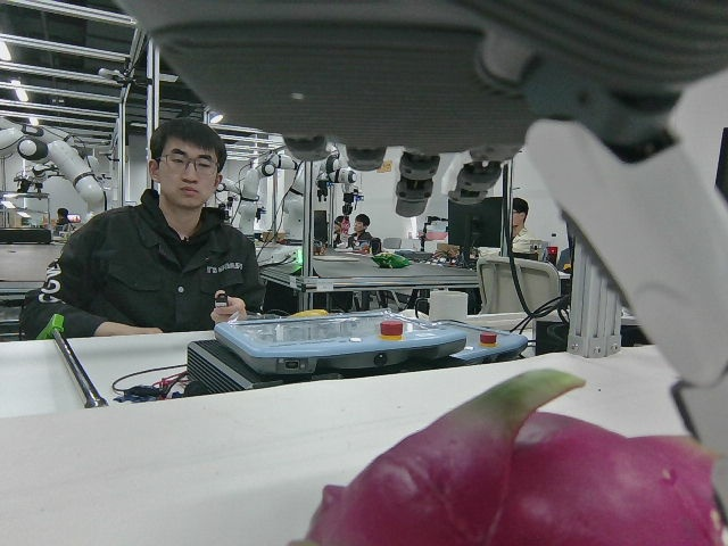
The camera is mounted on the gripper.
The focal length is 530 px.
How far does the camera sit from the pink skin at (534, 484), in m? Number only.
0.130
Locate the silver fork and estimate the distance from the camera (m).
silver fork not found
